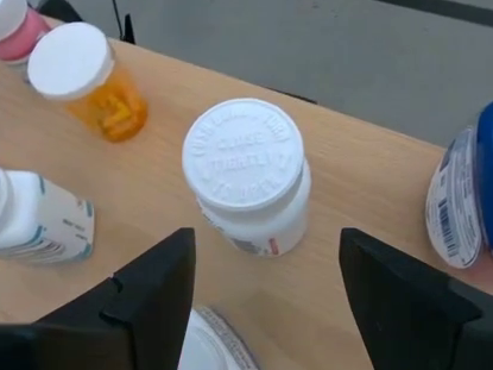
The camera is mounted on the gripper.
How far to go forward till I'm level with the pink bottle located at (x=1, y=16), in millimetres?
Looks like 137 mm.
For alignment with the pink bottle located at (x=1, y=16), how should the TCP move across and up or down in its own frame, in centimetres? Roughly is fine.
Move 14 cm left and 6 cm up.
